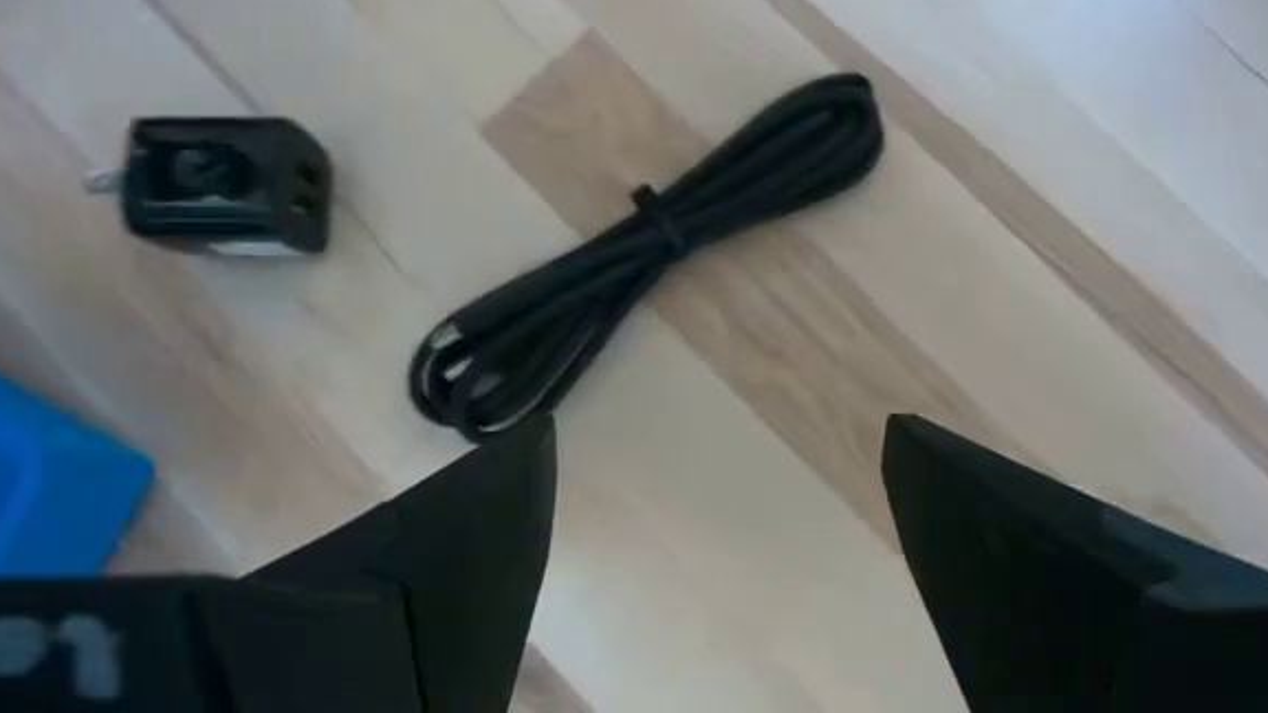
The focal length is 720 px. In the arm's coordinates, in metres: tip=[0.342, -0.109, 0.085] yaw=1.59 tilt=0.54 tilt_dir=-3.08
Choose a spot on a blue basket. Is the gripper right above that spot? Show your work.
Blue basket: pixel (53, 480)
Spot straight below the gripper: (709, 454)
Error right in the picture ≈ -0.138 m
Error up in the picture ≈ -0.005 m
Picture right, in the arm's axes = (cos(yaw), sin(yaw)) = (cos(1.59), sin(1.59)) = (-0.019, 1.000)
Picture up, in the arm's axes = (-sin(yaw), cos(yaw)) = (-1.000, -0.019)
Move = error right × picture right + error up × picture up = -0.138 × (-0.019, 1.000) + (-0.005) × (-1.000, -0.019) = (0.008, -0.138) m
New position = tip + move = (0.342, -0.109) + (0.008, -0.138) = (0.350, -0.247) m
Length of the move = √(0.008² + (-0.138)²) = 0.138 m
Lined up (within 0.02 m)? 0.138 ≥ 0.02, so no
